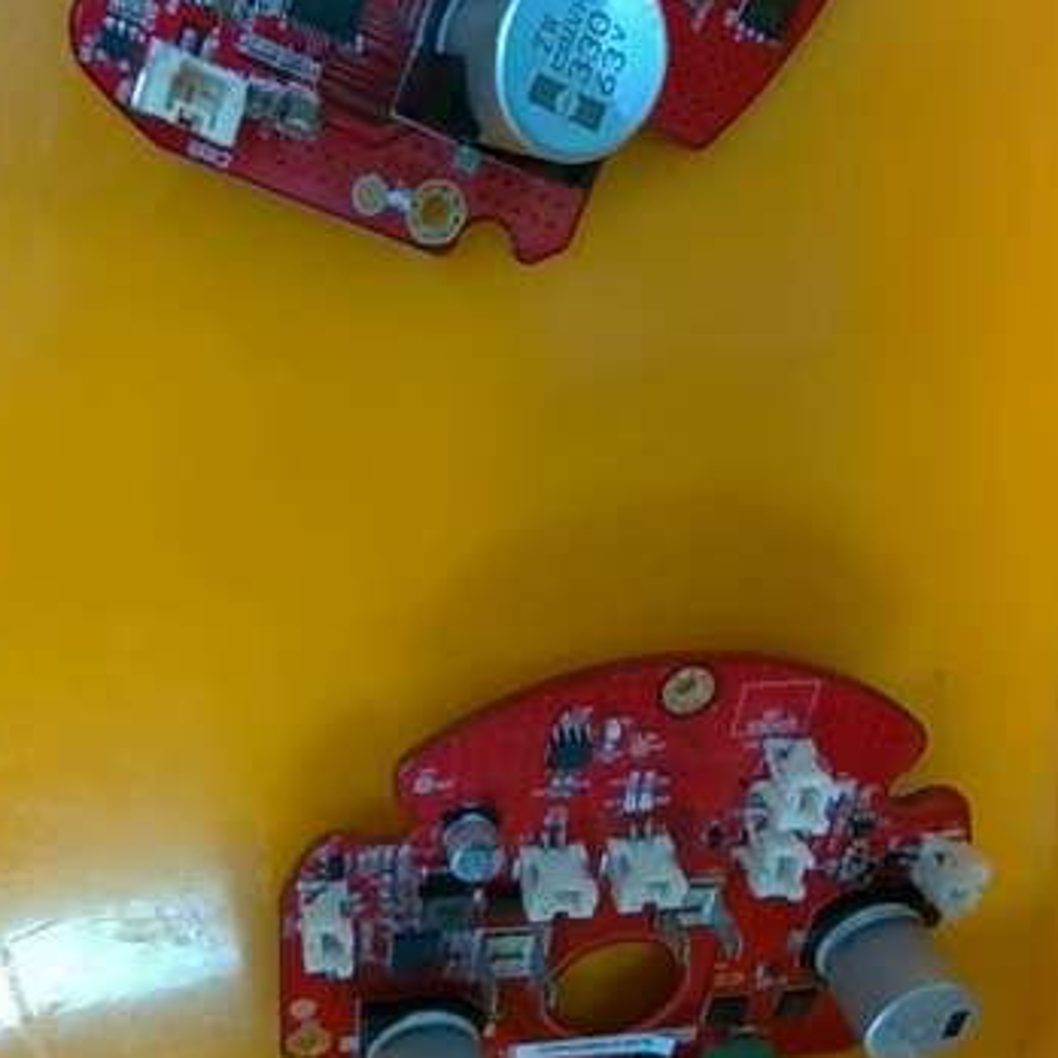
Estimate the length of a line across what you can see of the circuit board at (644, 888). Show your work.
Physical span ≈ 8.9 cm
Opposite edges: (283, 1050), (907, 771)
Span in the image = √((907 - 283)² + (1050 - 771)²) = 684 px
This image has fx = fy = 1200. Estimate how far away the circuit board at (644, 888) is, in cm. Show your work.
Distance = focal length × physical span / span in the image = 1200 × 8.9 / 684 = 15.6 cm
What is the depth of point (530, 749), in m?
0.137
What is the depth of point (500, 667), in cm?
14.6
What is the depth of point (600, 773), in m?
0.141
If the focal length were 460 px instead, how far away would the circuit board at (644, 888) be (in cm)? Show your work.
Distance = focal length × physical span / span in the image = 460 × 8.9 / 684 = 6.0 cm
